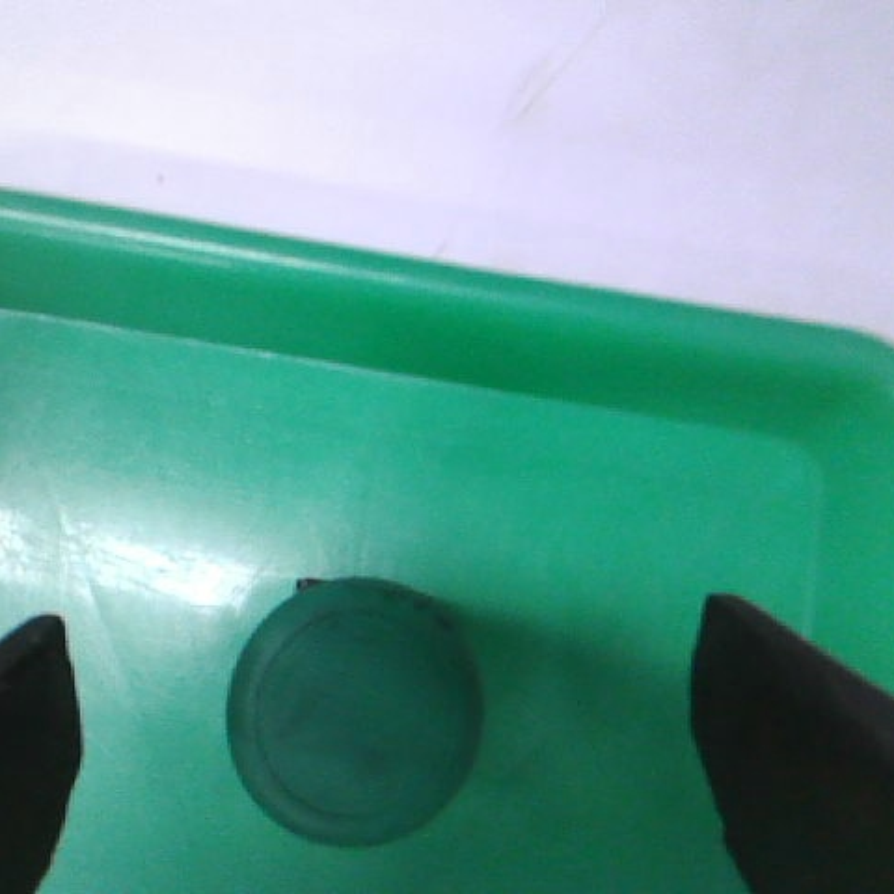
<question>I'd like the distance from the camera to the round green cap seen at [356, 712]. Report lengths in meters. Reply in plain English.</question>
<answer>The distance between the lens and the round green cap seen at [356, 712] is 0.141 meters.</answer>
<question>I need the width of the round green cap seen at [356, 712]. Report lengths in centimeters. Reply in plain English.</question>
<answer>For the round green cap seen at [356, 712], the width is 4.0 centimeters.</answer>
